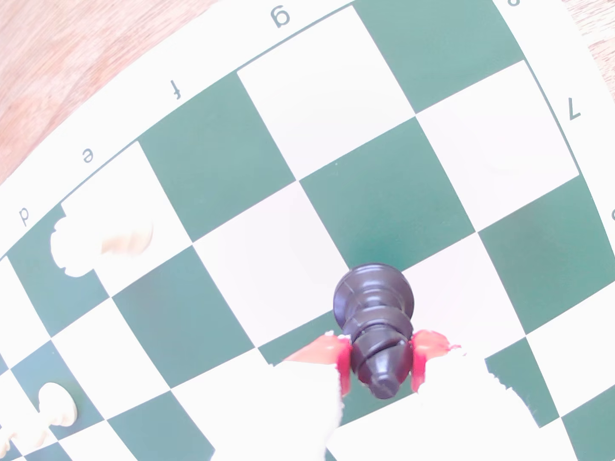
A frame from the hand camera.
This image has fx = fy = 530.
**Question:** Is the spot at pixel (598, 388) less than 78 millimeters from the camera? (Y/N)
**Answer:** N.

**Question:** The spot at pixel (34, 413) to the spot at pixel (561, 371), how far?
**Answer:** About 21.1 centimeters.

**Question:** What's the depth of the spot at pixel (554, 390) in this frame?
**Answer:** About 15.3 centimeters.

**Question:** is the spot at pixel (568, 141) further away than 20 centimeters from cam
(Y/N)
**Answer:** N.

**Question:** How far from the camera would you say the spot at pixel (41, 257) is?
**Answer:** About 16.6 centimeters.

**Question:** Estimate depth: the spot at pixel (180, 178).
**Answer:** About 15.3 centimeters.

